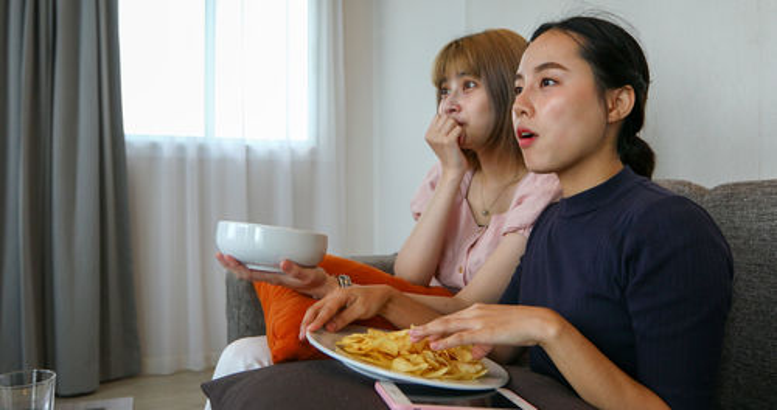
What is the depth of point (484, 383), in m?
0.717
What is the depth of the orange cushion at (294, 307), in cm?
105.0
